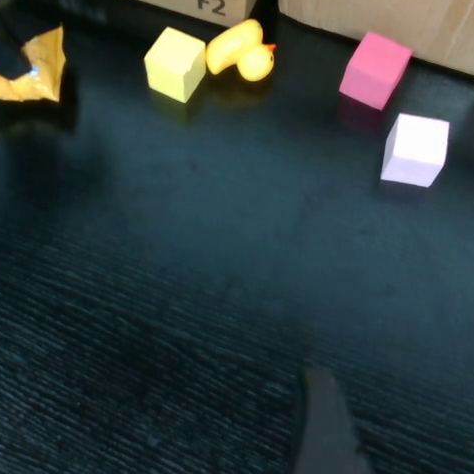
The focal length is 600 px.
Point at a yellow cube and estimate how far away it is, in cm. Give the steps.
Location: (173, 63)
Edge pixels: (161, 93), (190, 35)
Size in the image = √((190 - 161)² + (93 - 35)²) = 65 px
Real size ≈ 5.2 cm
Depth = focal length · real size / size in the image = 600 · 5.2 / 65 = 48.0 cm
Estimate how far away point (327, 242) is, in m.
0.455
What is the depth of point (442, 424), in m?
0.401
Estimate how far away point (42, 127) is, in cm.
49.5
